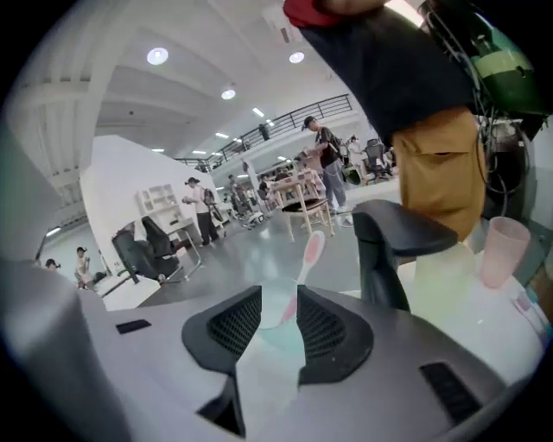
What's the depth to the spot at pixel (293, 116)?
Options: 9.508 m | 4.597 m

4.597 m

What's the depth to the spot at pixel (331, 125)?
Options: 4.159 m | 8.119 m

4.159 m

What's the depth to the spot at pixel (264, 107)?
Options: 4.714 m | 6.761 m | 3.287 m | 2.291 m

4.714 m

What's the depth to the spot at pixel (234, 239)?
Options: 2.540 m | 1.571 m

2.540 m

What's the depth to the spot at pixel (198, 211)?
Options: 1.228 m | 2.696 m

2.696 m

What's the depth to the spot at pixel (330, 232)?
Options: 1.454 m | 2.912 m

1.454 m

